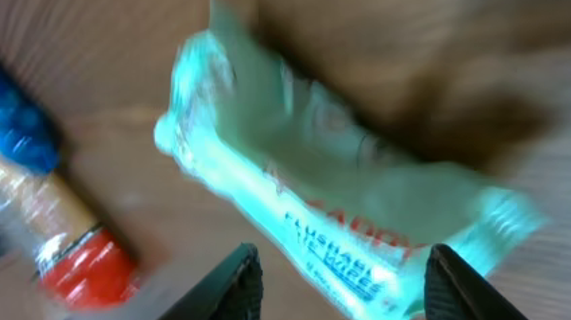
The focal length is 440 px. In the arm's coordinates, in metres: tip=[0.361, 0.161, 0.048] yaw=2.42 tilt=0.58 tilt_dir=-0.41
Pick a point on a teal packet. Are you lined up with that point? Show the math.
Teal packet: pixel (354, 207)
Spot straight below the gripper: (440, 132)
Offset right in the image ≈ -0.009 m
Offset up in the image ≈ -0.007 m
Image right, in the arm's axes = (cos(yaw), sin(yaw)) = (cos(2.42), sin(2.42)) = (-0.751, 0.661)
Image up, in the arm's axes = (-sin(yaw), cos(yaw)) = (-0.661, -0.751)
Move = offset right * image right + offset up * image up = -0.009 * (-0.751, 0.661) + (-0.007) * (-0.661, -0.751) = (0.011, -0.001) m
New position = tip + move = (0.361, 0.161) + (0.011, -0.001) = (0.372, 0.160) m
Length of the move = sqrt(0.011^2 + (-0.001)^2) = 0.011 m
Lined up (within 0.02 m)? 0.011 < 0.02, so yes
